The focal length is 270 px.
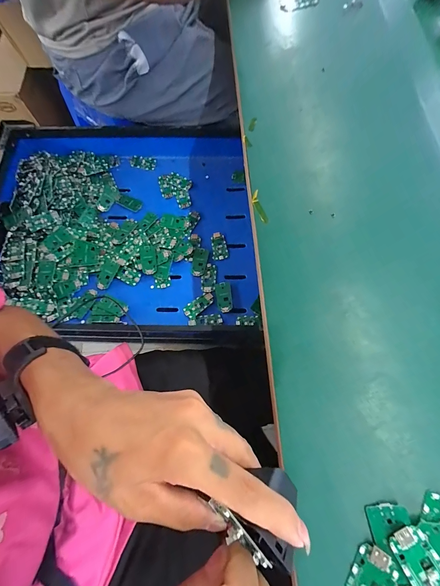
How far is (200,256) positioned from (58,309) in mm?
302

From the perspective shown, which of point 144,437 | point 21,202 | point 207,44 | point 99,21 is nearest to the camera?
point 144,437

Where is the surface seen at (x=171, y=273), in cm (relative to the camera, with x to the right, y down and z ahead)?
(-10.2, -4.2, 56.6)

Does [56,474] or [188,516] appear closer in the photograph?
[188,516]

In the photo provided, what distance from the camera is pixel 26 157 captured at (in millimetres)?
623

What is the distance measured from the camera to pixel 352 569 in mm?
227

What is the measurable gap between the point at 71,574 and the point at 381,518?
33.4cm

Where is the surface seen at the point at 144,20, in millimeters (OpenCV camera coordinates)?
(-138, -501, 493)

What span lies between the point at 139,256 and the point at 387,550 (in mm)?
546

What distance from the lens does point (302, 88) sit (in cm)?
39.9

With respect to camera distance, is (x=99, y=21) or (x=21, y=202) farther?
(x=21, y=202)

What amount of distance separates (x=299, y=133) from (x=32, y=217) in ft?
1.789

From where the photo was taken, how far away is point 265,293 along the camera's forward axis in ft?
1.710

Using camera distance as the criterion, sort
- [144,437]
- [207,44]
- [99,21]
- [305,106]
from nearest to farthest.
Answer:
[144,437] → [305,106] → [99,21] → [207,44]

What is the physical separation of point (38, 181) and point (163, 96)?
12.95 inches

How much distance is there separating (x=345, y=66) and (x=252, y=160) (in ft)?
0.727

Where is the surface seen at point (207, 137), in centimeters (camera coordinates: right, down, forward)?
(-2.8, -35.8, 62.0)

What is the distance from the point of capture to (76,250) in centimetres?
56.1

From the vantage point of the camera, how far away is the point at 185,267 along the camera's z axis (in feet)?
1.865

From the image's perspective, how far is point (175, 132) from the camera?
603 millimetres

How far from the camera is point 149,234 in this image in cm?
59.6

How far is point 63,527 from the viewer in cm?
30.6

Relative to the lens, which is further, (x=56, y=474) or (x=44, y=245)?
(x=44, y=245)
